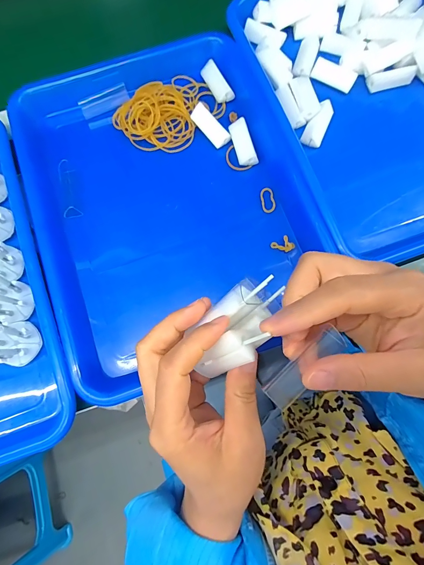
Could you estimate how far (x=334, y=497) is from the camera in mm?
206

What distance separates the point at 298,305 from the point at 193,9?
1793mm

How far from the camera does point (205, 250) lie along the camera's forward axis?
296 millimetres

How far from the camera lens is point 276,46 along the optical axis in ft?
1.129

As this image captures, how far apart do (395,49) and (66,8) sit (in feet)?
4.660

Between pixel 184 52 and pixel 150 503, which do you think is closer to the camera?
pixel 150 503

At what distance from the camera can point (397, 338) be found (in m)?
0.166

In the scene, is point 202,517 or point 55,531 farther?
point 55,531

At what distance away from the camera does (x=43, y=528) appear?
2.509 feet

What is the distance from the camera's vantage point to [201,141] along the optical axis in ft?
1.075

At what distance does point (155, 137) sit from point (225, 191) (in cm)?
9.5

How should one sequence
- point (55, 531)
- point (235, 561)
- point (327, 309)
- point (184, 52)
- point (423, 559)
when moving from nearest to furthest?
1. point (327, 309)
2. point (423, 559)
3. point (235, 561)
4. point (184, 52)
5. point (55, 531)

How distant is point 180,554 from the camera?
188 millimetres

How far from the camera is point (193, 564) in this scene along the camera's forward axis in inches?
7.19

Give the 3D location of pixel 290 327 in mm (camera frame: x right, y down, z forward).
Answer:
(38, 23, 150)

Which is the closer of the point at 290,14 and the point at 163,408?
the point at 163,408

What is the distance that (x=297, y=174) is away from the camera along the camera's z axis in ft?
0.958

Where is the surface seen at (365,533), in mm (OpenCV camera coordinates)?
(93, 154, 182)

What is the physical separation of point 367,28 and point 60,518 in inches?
48.84

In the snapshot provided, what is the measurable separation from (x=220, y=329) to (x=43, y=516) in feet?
3.231

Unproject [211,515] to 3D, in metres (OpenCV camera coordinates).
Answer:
(-0.001, 0.147, 0.184)

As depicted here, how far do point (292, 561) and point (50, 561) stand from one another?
1.518 meters

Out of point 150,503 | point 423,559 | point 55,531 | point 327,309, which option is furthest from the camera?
point 55,531
